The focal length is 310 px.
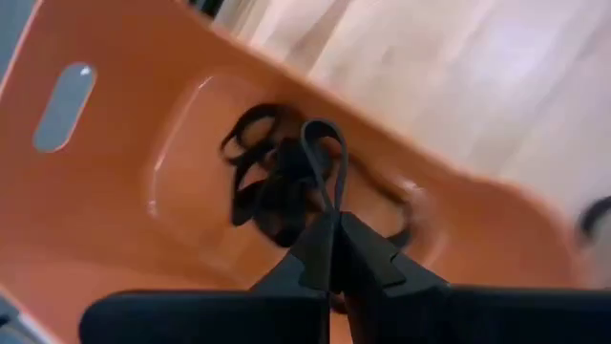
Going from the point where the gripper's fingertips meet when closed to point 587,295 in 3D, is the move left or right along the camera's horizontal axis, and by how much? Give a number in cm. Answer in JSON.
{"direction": "right", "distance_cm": 2.2}

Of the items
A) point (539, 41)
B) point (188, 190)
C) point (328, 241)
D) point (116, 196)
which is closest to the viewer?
point (328, 241)

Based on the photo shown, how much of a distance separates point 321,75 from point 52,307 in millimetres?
224

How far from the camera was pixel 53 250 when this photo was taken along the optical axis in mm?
192

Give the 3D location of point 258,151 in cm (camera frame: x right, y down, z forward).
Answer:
(-3.8, -1.8, 24.1)

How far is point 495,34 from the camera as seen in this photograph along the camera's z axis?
21.2 centimetres

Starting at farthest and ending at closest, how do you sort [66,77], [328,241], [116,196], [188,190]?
1. [188,190]
2. [116,196]
3. [66,77]
4. [328,241]

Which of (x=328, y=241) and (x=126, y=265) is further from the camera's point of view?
(x=126, y=265)

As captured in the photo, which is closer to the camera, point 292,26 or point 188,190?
point 292,26

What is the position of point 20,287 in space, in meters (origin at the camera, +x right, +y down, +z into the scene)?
(-0.156, 0.061, 0.167)

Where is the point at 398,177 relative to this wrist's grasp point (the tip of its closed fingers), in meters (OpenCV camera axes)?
(0.058, -0.017, 0.122)

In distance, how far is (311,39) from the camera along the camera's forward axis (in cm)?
24.0

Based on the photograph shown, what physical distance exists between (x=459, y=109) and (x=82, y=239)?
0.913 ft

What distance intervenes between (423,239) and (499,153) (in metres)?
0.081

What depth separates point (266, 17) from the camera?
24.7 cm

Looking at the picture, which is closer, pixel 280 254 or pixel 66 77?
pixel 66 77

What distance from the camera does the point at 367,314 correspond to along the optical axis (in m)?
0.068

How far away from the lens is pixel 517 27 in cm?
20.9

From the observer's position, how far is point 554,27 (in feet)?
0.670

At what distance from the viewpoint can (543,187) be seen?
8.30 inches

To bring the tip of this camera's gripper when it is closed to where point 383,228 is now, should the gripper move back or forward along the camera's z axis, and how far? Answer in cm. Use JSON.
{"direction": "forward", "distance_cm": 12.7}

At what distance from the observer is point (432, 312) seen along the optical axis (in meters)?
0.041

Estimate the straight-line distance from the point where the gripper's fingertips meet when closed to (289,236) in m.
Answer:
0.136

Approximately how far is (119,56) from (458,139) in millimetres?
231

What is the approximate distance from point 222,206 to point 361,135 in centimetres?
13.1

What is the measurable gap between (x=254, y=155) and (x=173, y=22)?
0.103 meters

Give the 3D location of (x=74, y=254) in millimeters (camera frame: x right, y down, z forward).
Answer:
(-152, 52, 200)
